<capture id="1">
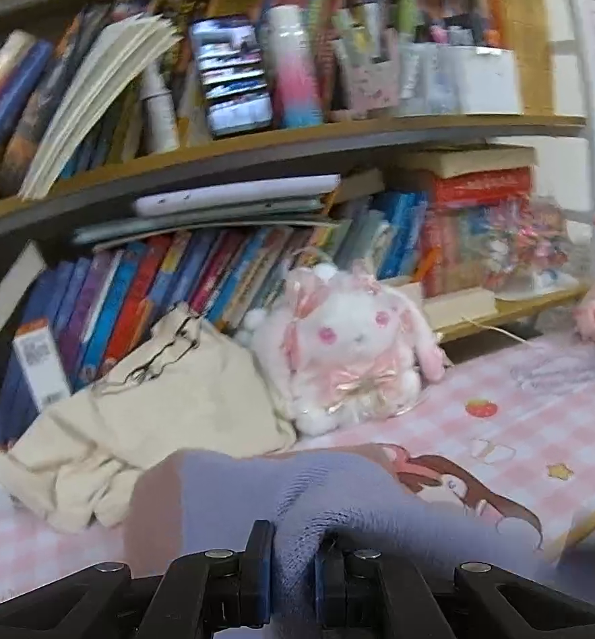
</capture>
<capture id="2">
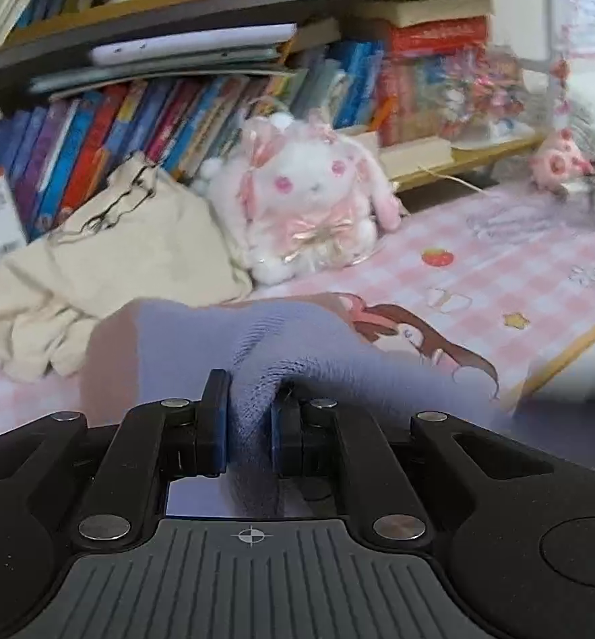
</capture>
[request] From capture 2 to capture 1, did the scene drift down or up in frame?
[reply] down
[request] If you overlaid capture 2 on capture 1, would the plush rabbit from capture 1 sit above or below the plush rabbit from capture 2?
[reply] below
